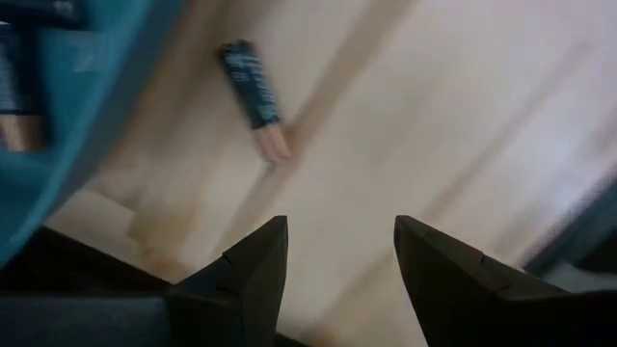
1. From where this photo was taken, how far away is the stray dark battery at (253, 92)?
Roughly 13.2 cm.
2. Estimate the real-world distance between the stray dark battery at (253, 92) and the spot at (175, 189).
Estimated: 6.6 cm.
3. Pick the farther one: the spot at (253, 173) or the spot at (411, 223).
I'd go with the spot at (253, 173).
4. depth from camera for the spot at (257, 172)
Somewhere near 15.2 cm.
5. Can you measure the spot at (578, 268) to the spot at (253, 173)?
Best guess: 18.8 cm.
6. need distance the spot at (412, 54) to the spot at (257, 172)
8.7 cm or so.
